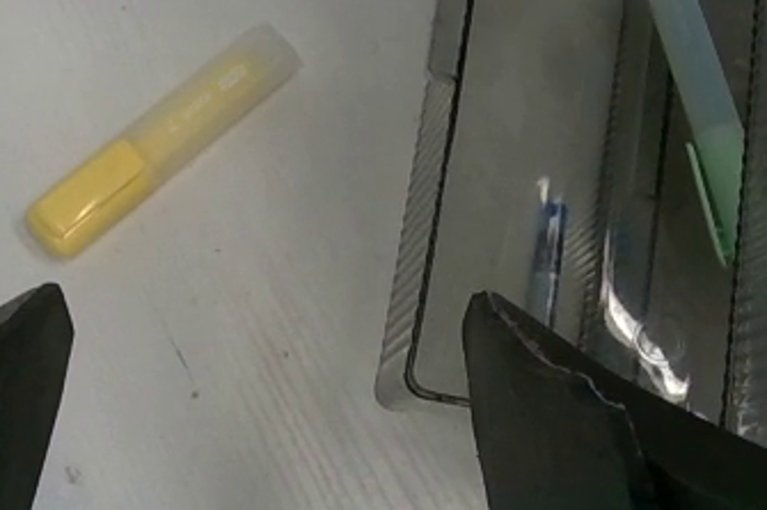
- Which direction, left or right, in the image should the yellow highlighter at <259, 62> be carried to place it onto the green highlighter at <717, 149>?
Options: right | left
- right
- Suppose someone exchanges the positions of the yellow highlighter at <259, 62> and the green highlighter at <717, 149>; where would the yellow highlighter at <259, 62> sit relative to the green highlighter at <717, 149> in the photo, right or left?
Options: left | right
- right
